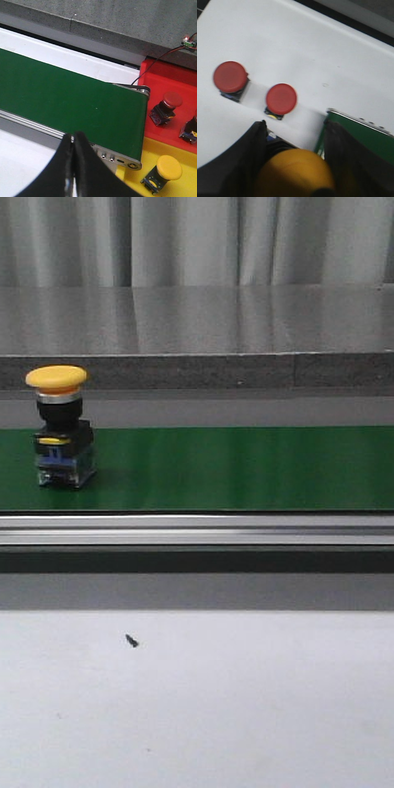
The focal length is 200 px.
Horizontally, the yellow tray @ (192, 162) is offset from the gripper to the right.
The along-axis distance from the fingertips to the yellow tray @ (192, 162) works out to 22.0 centimeters.
